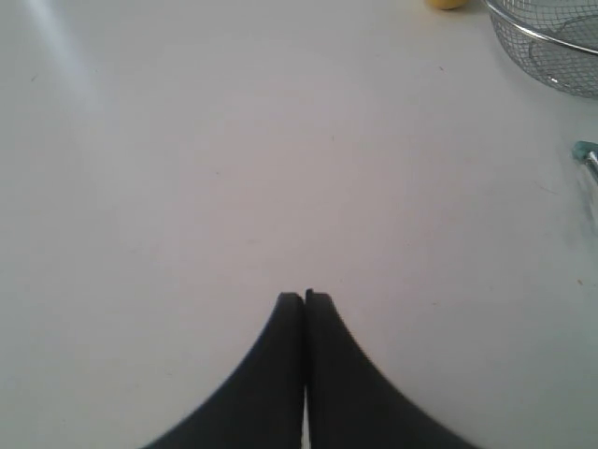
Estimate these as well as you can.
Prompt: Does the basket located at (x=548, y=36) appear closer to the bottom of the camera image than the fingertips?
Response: no

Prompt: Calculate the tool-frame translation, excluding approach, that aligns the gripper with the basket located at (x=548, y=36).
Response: 0.152 metres right / 0.068 metres up

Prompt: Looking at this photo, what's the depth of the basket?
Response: around 0.283 metres

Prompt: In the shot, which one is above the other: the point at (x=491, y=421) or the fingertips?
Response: the fingertips

